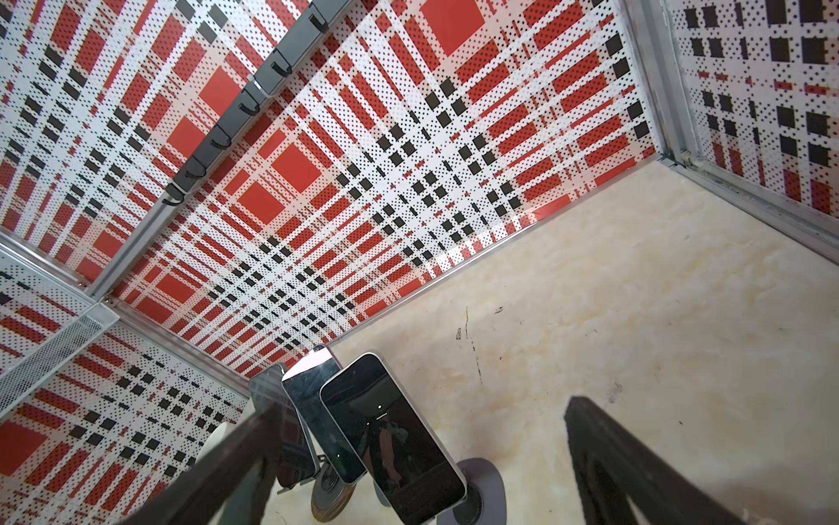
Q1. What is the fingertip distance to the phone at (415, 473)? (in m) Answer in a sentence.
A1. Measured at the fingertips, my distance to the phone at (415, 473) is 0.213 m.

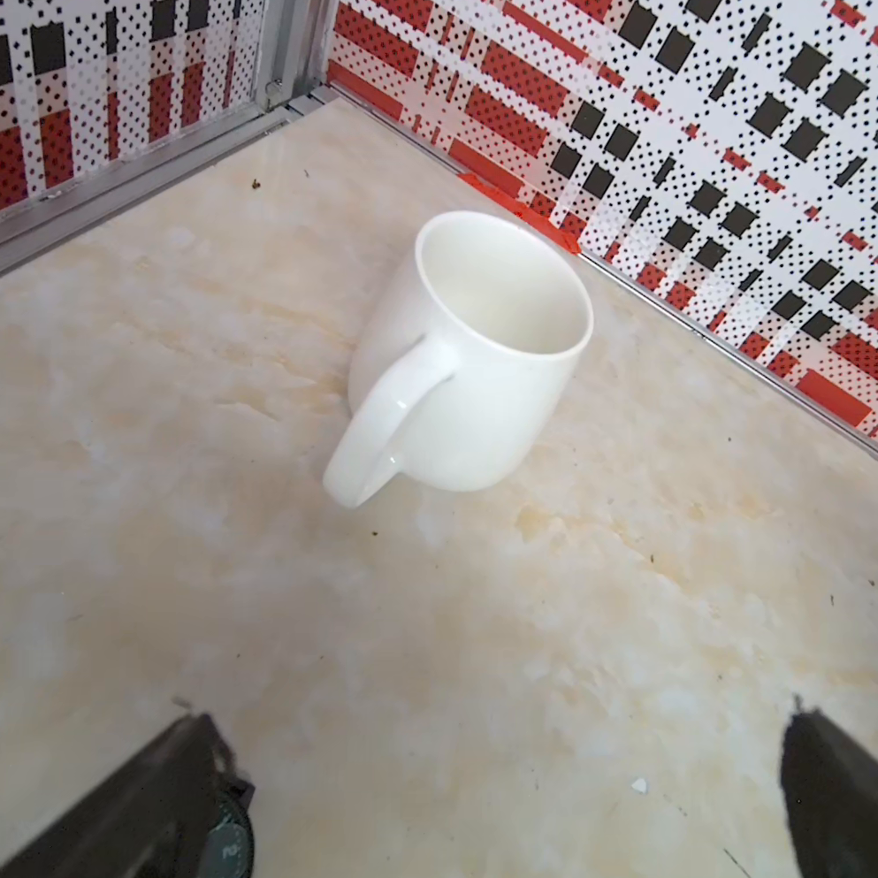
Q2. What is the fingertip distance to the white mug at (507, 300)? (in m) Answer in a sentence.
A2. Measured at the fingertips, my distance to the white mug at (507, 300) is 0.211 m.

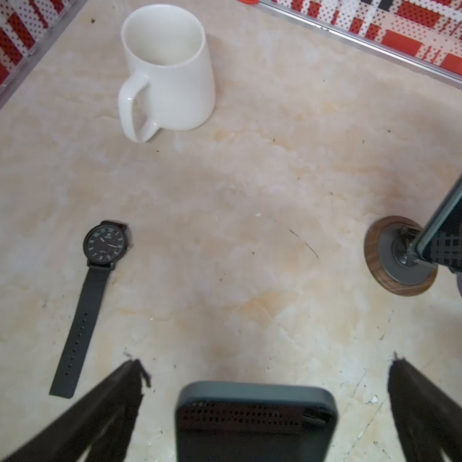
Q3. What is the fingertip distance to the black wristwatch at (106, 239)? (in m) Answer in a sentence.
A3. Measured at the fingertips, my distance to the black wristwatch at (106, 239) is 0.240 m.

